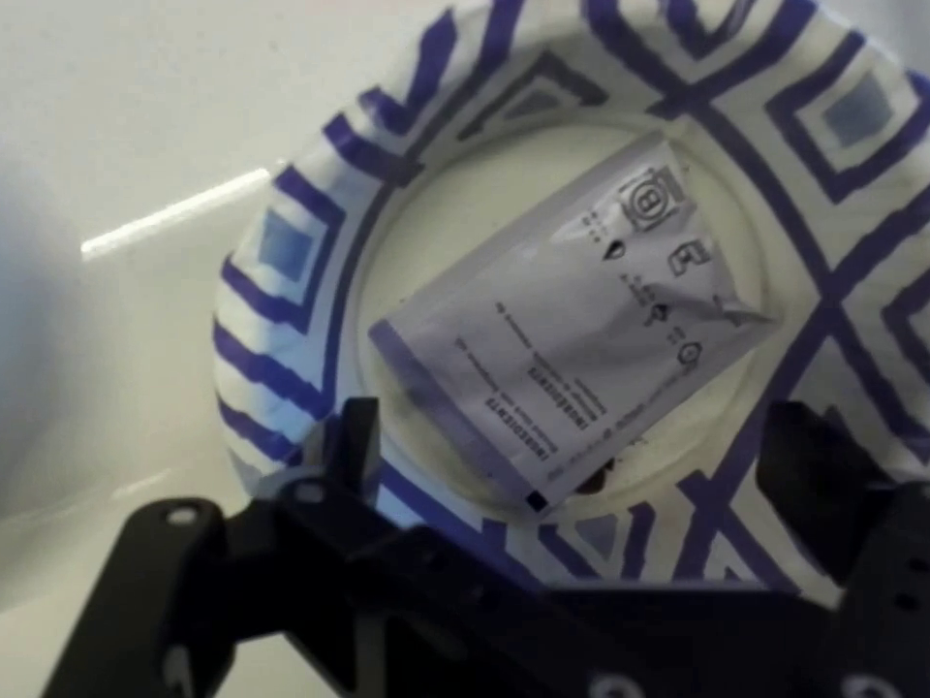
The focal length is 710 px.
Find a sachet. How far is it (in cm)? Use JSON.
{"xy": [555, 331], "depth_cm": 16.4}
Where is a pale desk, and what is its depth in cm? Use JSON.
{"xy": [129, 116], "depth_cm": 14.6}
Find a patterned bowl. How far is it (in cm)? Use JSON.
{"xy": [274, 243], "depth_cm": 12.3}
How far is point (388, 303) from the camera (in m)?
0.167
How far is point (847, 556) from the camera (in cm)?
12.9
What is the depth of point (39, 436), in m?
0.176
